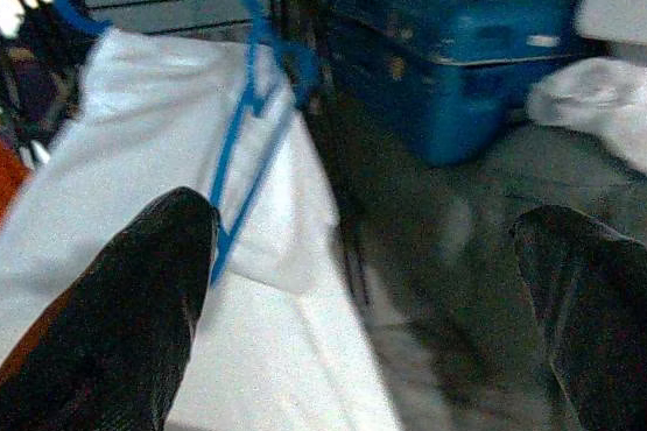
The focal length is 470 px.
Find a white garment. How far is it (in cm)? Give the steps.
Pixel: (645, 115)
Edge pixels: (608, 148), (646, 67)
Size in the image = √((646 - 608)² + (148 - 67)²) = 89 px
Physical size ≈ 10.4 cm
Depth = focal length × physical size / size in the image = 470 × 10.4 / 89 = 54.9 cm
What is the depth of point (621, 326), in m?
0.068
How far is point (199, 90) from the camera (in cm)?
39.0
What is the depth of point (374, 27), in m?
0.854
